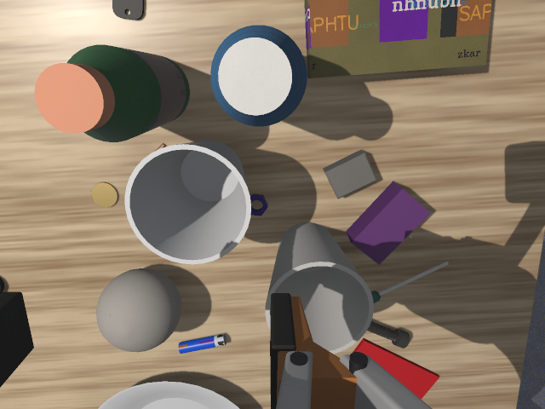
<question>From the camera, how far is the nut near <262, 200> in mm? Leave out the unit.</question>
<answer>320</answer>
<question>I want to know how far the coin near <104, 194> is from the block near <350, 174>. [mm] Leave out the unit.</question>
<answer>203</answer>
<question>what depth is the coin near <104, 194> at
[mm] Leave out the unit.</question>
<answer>325</answer>
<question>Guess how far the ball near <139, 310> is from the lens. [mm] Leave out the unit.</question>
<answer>292</answer>
